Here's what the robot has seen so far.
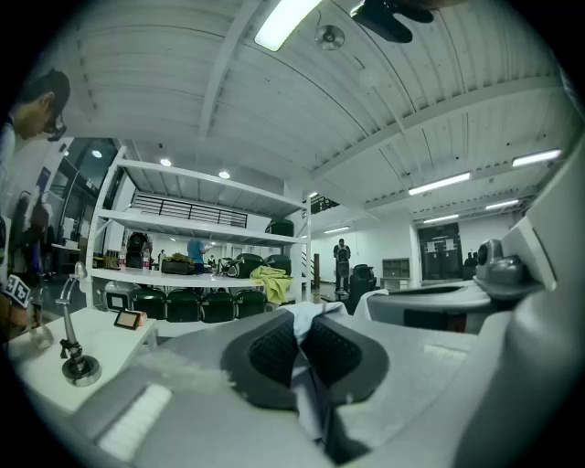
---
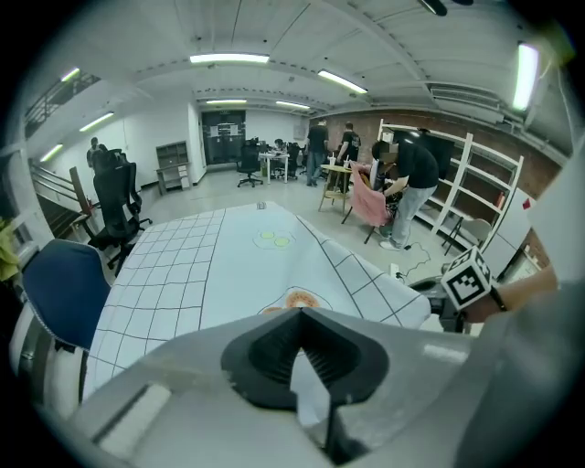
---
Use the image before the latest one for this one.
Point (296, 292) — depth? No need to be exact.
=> 1.8 meters
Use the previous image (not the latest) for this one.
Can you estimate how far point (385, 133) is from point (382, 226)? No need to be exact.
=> 3.4 meters
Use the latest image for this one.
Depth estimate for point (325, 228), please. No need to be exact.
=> 1.8 meters
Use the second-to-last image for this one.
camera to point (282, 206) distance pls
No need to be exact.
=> 1.5 meters
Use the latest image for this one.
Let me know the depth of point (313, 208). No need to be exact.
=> 2.3 meters
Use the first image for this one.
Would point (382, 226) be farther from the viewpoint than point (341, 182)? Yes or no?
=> yes
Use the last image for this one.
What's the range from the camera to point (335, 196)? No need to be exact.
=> 2.1 meters
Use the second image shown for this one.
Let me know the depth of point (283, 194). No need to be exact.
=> 2.8 meters
